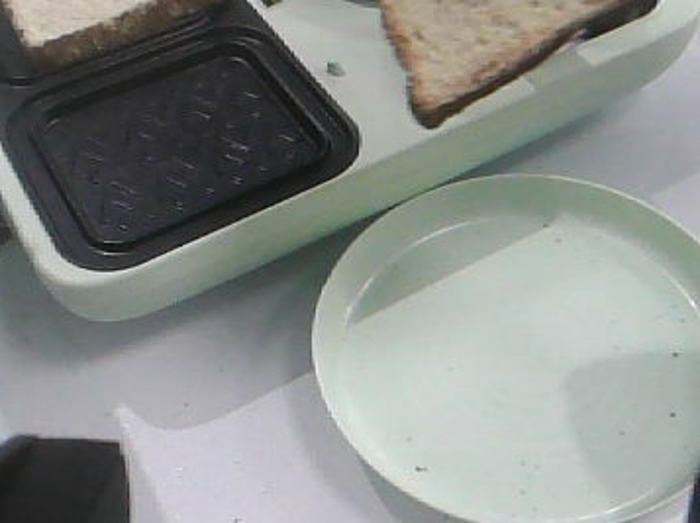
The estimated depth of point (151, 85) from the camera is 47cm.
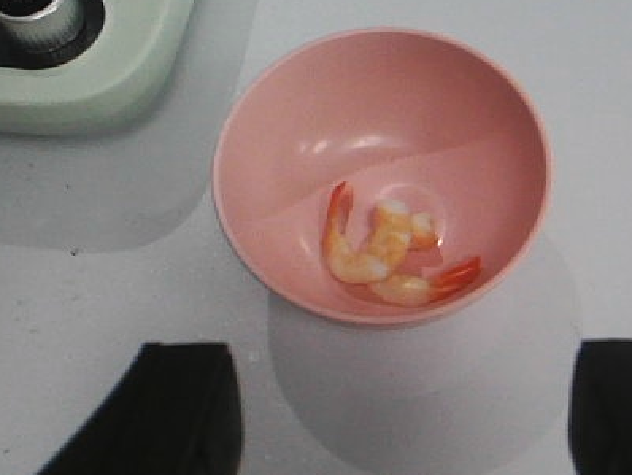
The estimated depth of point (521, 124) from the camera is 31cm.
